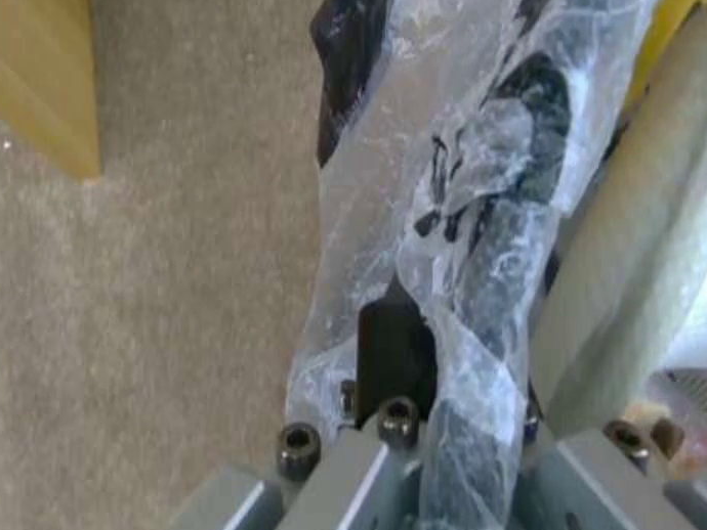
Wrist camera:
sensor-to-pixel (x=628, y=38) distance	102 millimeters.
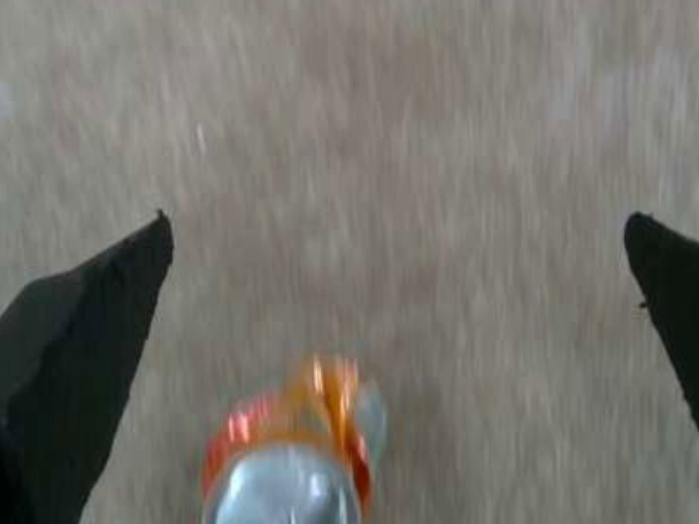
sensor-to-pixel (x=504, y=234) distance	247 millimeters.
